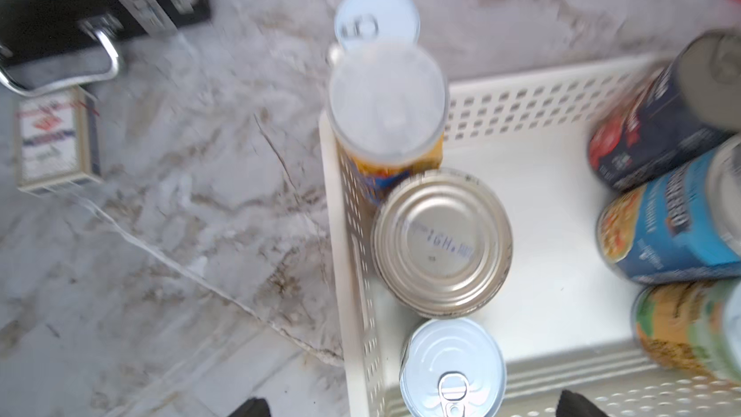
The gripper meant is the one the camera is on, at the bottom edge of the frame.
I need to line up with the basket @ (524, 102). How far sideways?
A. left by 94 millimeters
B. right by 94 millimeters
B
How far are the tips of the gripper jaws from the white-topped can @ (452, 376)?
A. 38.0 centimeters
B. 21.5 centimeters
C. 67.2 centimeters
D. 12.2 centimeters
D
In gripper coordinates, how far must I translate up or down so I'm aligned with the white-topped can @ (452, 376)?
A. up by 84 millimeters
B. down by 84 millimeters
B
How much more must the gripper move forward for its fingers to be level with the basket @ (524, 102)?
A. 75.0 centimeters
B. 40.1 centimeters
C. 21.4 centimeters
C
